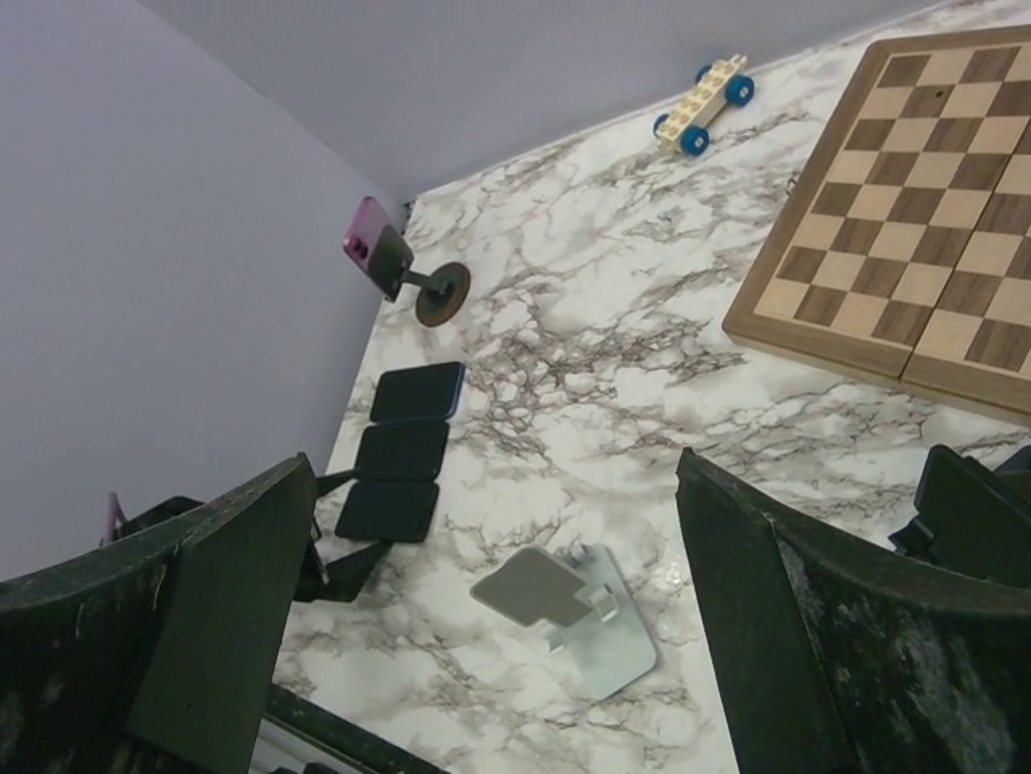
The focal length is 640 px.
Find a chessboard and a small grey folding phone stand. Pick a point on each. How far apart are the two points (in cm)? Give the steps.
Chessboard: pixel (890, 274), depth: about 45.0 cm
Small grey folding phone stand: pixel (577, 592), depth: about 46.6 cm
Difference across the image: about 32.2 cm
Depth difference = 46.6 - 45.0 = 1.6 cm
Straight-line distance = sqrt(difference across the image^2 + depth difference^2) = sqrt(32.2^2 + 1.6^2) = 32.2 cm
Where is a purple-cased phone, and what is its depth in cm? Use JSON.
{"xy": [374, 242], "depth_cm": 72.9}
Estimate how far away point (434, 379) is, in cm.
75.4
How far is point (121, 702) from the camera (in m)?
0.080
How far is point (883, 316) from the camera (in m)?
0.440
